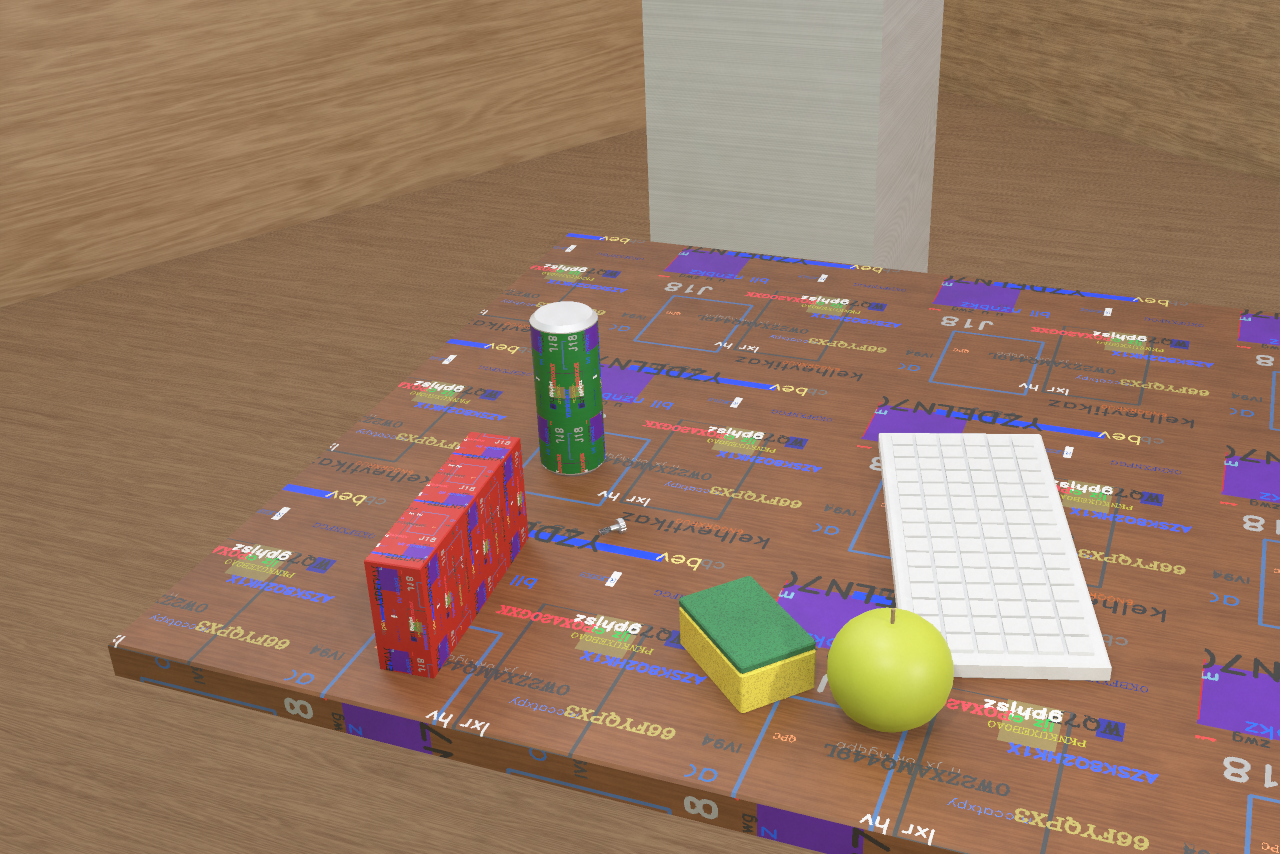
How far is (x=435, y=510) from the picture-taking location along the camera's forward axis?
1.005 meters

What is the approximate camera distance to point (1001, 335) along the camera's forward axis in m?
1.405

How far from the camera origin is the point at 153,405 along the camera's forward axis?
11.059 ft

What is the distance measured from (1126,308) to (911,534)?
1.608 feet

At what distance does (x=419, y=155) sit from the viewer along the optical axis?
4493 millimetres

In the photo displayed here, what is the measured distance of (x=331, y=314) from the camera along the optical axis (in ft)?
12.361

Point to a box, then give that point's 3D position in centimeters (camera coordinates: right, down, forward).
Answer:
(447, 554), at (-12.6, 8.4, 98.5)

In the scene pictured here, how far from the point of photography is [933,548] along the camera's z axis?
42.14 inches

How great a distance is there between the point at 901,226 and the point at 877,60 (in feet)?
1.340

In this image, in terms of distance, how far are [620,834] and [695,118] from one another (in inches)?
44.47

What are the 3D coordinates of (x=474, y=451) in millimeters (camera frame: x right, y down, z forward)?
(-118, 18, 1073)

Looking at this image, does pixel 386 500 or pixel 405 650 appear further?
pixel 386 500

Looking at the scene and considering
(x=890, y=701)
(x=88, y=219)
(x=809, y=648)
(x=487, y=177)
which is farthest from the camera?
(x=487, y=177)

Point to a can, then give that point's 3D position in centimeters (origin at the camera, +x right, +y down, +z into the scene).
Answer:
(568, 388), at (-5.5, -3.0, 116.5)

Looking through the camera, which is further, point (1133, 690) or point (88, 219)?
point (88, 219)

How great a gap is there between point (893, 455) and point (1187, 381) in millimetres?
308

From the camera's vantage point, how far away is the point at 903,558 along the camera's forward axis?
1066 mm

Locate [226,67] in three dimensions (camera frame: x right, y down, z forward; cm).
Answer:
(-110.7, -96.3, 402.2)

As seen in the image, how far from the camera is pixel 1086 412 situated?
1270mm
